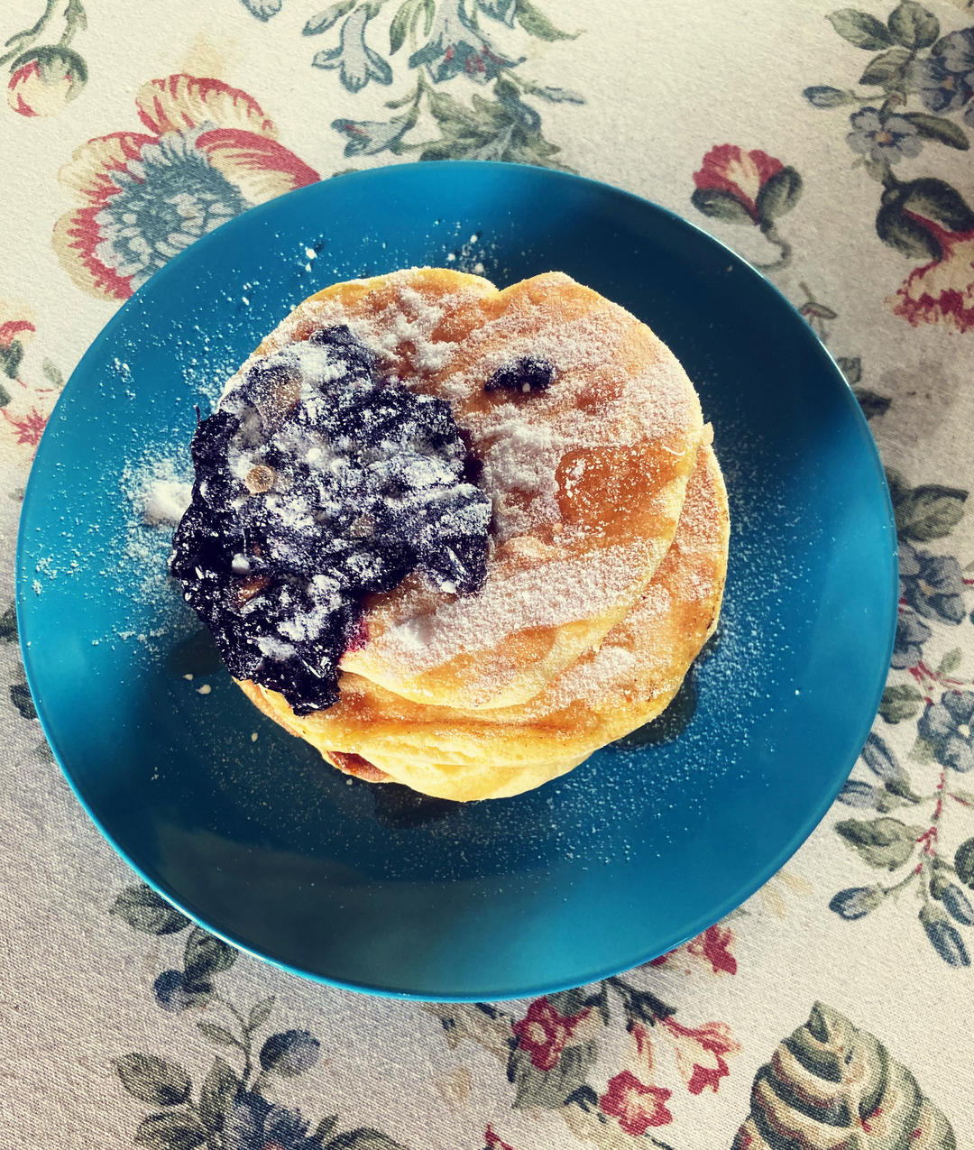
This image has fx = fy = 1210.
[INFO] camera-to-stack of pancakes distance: 328 mm
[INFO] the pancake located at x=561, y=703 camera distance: 334 mm
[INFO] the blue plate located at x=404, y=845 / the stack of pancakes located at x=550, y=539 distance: 117 mm
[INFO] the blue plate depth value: 380 mm
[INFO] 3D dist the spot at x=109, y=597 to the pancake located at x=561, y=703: 153 mm
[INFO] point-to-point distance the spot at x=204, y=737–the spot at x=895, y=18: 357 mm
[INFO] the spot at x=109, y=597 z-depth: 385 mm
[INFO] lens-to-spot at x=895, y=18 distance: 444 mm
